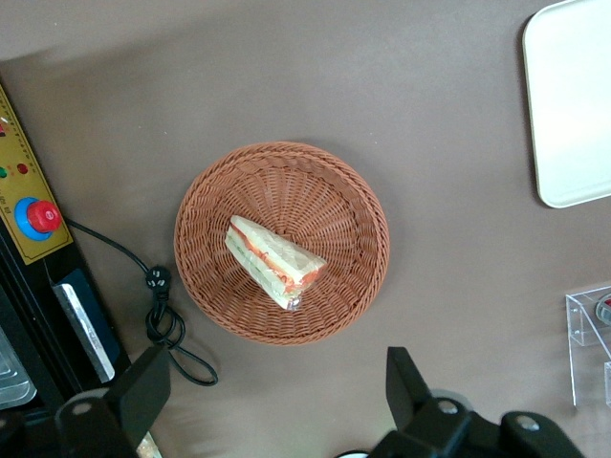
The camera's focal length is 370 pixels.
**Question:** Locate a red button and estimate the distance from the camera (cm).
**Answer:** <43, 219>, 48.1 cm

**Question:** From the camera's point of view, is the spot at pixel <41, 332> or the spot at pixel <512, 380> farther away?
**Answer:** Out of the spot at pixel <512, 380> and the spot at pixel <41, 332>, the one further from the camera is the spot at pixel <512, 380>.

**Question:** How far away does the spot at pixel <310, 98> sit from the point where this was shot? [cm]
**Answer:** The spot at pixel <310, 98> lies at roughly 50.2 cm from the camera.

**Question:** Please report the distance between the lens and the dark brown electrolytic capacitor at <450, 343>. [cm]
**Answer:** This image doesn't seem to have a dark brown electrolytic capacitor in it.

